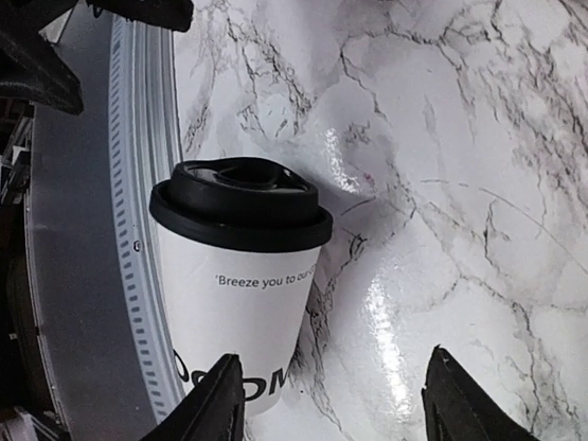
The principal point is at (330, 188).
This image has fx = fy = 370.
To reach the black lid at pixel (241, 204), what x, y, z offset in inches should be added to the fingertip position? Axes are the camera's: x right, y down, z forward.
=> (-1.4, -1.8, 1.7)
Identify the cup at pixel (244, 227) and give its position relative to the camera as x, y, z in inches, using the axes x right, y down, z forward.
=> (-1.3, 0.6, 5.4)
